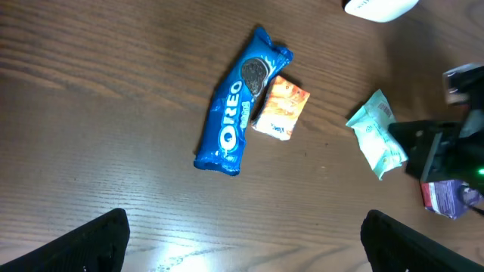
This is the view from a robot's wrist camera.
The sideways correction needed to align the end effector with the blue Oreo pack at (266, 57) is 2.8 centimeters right.
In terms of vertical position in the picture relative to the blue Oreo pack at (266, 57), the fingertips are further down.
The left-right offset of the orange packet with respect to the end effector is 5.4 centimeters right.
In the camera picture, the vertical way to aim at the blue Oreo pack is up.
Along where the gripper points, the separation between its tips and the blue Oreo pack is 24.8 centimeters.
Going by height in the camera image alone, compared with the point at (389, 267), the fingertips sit higher.
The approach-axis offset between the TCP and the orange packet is 23.4 centimeters.
